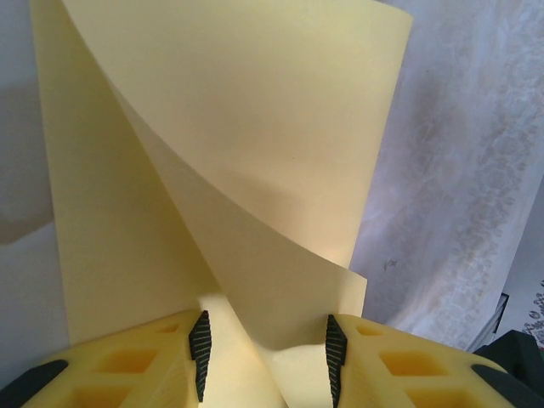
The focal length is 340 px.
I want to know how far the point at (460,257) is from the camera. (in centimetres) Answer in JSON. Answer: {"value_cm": 27.5}
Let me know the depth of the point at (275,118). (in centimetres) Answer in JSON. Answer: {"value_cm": 8.9}
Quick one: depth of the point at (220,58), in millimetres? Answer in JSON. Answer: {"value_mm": 74}
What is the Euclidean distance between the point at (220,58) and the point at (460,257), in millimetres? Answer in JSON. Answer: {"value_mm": 274}
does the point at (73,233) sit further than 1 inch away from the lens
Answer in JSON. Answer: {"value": true}
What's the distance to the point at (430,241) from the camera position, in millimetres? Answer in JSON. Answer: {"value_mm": 210}
